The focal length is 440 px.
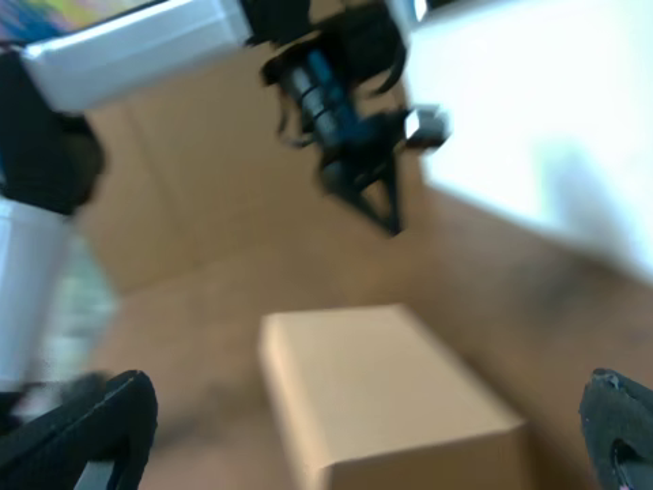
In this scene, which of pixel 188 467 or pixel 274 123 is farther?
pixel 274 123

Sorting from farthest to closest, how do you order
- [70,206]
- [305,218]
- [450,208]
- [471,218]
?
[305,218] → [450,208] → [471,218] → [70,206]

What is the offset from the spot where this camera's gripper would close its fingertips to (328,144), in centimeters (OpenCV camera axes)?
(-0.5, -12.3, 29.8)

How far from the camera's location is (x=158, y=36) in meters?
0.379

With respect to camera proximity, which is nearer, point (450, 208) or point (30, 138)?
point (30, 138)

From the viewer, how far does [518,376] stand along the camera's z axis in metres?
0.451

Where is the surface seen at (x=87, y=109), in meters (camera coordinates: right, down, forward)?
(-0.201, -0.115, 0.388)

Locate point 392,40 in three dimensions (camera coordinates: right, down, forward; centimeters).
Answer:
(6.4, -19.5, 41.5)

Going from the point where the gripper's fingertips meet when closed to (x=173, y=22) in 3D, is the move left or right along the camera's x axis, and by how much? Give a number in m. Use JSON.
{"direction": "left", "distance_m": 0.135}

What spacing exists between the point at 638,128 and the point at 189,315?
0.762 metres

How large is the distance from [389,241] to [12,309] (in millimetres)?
599

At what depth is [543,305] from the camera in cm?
54.0

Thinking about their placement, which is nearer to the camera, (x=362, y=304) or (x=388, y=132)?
(x=388, y=132)

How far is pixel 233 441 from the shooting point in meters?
0.505

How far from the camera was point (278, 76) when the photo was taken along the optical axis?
0.443 m

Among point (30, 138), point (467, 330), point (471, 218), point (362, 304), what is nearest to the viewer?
point (30, 138)

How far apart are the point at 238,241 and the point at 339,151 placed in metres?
0.723

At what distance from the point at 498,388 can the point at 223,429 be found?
31.7cm

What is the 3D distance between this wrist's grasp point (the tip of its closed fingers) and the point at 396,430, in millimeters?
208

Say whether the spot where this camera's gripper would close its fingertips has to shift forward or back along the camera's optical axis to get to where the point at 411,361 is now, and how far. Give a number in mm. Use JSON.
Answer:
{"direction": "forward", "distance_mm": 272}

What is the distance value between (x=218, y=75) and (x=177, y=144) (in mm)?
173

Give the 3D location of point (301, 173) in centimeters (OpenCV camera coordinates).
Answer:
(-5.7, -17.0, 105.7)

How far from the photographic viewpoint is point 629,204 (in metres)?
0.521

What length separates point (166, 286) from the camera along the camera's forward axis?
101.7 cm

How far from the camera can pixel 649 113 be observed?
0.457 m

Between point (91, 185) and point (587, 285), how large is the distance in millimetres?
578

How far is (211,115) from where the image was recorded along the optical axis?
38.53 inches
